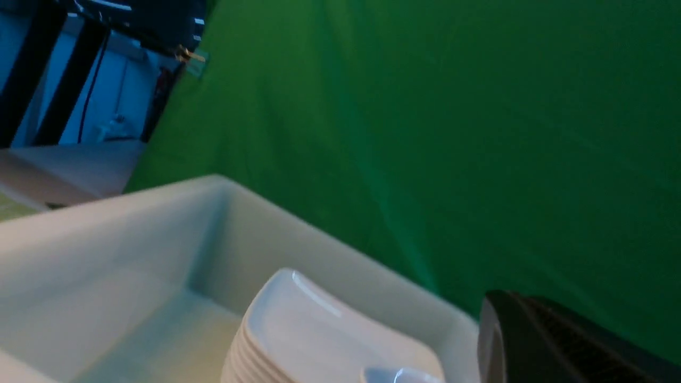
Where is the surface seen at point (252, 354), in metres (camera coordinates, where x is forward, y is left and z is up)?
(0.393, 0.073, -0.128)

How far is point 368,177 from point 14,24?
555mm

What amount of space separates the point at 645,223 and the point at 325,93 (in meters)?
0.482

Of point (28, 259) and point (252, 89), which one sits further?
point (252, 89)

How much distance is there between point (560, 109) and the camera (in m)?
0.648

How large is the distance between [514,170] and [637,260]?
224mm

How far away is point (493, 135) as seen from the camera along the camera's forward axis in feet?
2.133

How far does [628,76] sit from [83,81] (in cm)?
85.5

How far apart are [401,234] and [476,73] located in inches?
9.31

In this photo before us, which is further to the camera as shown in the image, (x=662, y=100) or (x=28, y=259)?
(x=662, y=100)

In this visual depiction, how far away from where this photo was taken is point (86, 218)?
0.309 m

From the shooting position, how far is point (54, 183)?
27.69 inches

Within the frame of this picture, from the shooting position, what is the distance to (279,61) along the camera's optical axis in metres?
0.625

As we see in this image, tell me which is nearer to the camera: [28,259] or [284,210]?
[28,259]

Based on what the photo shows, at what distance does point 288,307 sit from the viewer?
0.529 meters

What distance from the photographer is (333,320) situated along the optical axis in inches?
21.87

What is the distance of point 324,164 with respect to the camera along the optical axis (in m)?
0.648

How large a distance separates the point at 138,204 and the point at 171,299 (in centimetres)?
23.0

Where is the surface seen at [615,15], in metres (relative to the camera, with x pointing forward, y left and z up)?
(0.630, -0.356, 0.238)

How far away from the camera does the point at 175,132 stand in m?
0.635

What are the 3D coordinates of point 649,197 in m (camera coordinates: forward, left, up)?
(0.671, -0.427, 0.000)
